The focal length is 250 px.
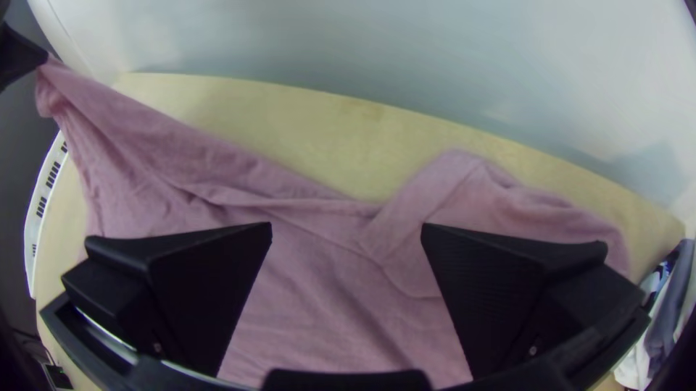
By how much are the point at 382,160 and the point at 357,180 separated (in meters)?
0.03

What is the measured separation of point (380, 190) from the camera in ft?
0.61

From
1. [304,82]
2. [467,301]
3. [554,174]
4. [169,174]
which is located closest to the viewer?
[467,301]

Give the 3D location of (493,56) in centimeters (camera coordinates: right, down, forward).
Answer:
(12.5, -9.6, 17.5)

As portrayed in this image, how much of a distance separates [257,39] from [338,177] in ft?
0.61

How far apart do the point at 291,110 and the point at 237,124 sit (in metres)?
0.06

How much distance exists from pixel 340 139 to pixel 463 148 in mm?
105

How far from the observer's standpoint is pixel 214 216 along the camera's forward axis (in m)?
0.19

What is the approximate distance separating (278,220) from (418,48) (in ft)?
0.61

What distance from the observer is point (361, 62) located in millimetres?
233

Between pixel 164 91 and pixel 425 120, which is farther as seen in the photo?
pixel 164 91

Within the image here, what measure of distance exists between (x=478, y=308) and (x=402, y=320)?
0.10m

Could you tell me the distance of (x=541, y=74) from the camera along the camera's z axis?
0.16m

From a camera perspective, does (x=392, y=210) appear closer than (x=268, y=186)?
Yes

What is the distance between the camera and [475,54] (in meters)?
0.18

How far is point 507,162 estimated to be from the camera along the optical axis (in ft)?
0.60

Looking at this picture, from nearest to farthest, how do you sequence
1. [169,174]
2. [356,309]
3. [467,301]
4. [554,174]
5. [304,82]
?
[467,301]
[356,309]
[554,174]
[169,174]
[304,82]

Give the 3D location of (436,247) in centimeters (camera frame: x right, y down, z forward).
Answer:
(3.4, 3.2, 8.9)

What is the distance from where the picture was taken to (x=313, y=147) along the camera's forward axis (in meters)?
0.21

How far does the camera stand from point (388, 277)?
15.5cm

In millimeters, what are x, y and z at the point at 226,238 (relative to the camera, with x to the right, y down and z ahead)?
(-38, 23, 69)

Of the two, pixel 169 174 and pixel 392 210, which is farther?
pixel 169 174

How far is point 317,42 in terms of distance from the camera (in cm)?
22.7
